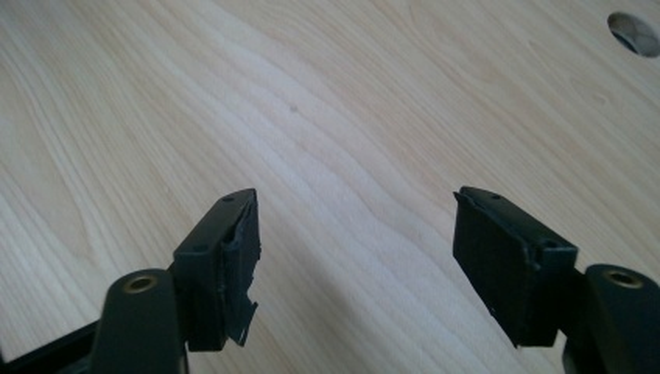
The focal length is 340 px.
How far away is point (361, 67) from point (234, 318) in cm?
16.6

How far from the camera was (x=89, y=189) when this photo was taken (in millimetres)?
142

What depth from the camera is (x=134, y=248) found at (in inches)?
5.38

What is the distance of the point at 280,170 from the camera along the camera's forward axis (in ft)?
0.537

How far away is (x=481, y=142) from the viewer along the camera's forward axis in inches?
7.73

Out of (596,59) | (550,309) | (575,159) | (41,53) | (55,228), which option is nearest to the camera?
(550,309)

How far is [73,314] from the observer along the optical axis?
0.124 meters

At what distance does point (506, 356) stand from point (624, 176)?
0.476 ft

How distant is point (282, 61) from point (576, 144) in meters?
0.189

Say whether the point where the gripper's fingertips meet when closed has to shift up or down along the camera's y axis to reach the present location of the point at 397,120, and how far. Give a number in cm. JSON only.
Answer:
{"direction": "up", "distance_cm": 4.4}

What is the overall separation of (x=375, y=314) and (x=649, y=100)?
0.860 ft

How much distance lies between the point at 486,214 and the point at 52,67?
0.199m

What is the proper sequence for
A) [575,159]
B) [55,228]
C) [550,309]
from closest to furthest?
1. [550,309]
2. [55,228]
3. [575,159]

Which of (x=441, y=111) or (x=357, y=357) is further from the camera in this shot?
(x=441, y=111)

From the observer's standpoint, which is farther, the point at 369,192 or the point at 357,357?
the point at 369,192

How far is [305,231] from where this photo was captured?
0.505ft

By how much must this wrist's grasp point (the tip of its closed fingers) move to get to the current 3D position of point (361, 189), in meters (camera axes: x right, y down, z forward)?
(0.007, -0.005, 0.056)

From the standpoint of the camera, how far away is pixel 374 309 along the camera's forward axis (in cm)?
14.6

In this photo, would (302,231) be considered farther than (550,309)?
Yes

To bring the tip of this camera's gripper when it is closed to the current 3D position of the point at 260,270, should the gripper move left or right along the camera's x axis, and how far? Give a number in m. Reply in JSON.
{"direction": "left", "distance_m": 0.038}

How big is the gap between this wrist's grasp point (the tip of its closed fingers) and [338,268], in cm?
4.8

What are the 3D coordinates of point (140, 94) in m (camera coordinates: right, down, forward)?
(-0.092, -0.045, 0.165)

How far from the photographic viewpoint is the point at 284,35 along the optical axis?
199mm

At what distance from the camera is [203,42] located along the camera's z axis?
7.27 inches

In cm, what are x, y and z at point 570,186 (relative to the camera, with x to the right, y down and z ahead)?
(14.1, 0.0, 19.7)

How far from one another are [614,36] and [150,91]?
1.113ft

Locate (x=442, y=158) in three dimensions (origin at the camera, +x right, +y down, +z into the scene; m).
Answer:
(0.062, -0.016, 0.186)
